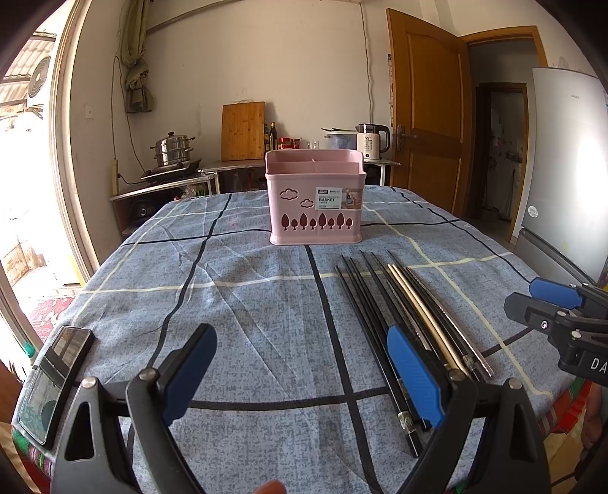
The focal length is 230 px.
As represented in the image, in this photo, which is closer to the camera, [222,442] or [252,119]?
[222,442]

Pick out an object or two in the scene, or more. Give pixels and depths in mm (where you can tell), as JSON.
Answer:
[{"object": "pink basket", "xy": [315, 197], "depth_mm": 331}, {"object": "phone", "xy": [53, 383]}, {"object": "chopsticks", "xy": [402, 319]}, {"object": "blue checked tablecloth", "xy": [247, 304], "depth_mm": 238}]

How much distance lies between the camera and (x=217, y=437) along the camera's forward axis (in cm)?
11.5

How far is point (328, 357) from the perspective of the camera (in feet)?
0.593

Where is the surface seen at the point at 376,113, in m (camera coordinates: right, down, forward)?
(0.597, -1.173, 1.519)

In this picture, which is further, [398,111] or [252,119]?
[252,119]

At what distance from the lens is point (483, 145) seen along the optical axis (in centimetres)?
219.4

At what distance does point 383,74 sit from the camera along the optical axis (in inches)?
52.97

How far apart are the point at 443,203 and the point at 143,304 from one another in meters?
1.984

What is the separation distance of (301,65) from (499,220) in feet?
11.634

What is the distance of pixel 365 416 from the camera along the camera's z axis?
13.1 centimetres

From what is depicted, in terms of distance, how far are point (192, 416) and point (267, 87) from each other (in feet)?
6.036

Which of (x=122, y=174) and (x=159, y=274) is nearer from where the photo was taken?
(x=159, y=274)

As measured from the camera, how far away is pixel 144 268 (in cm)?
30.4

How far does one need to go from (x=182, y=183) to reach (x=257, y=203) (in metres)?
0.856

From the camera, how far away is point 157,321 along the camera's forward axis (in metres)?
0.210

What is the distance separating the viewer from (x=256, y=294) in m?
0.254

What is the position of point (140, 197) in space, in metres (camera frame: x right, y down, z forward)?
(-1.066, -0.426, 1.243)
